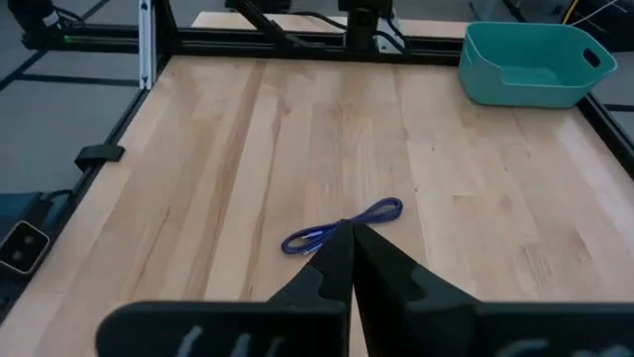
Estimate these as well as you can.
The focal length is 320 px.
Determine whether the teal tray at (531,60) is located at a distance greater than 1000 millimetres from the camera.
nope

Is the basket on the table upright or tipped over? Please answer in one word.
Upright

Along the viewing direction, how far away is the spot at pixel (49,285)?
~331 millimetres

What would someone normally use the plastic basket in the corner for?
Holding or storing small items

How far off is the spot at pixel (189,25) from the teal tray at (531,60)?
~671 millimetres

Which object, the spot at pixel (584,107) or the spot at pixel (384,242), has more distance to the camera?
the spot at pixel (584,107)

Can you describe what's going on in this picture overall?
A light wooden tabletop is seen from above, with a looped blue cord lying near the middle and a teal plastic basket at the far right corner. Dark gripper parts fill the bottom edge, and a black frame runs along the far side and right side of the table. Some black cables and equipment are visible at the back.

